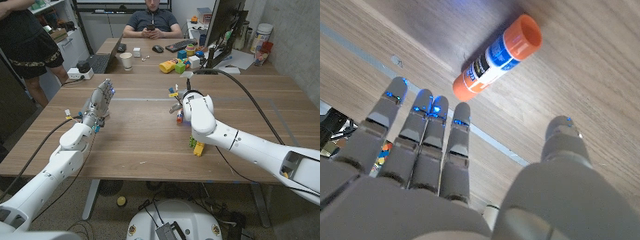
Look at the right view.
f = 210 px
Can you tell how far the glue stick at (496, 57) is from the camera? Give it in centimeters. About 17.6 cm
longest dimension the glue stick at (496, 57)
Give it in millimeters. About 104 mm
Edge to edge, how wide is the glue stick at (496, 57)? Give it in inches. About 1.0 in
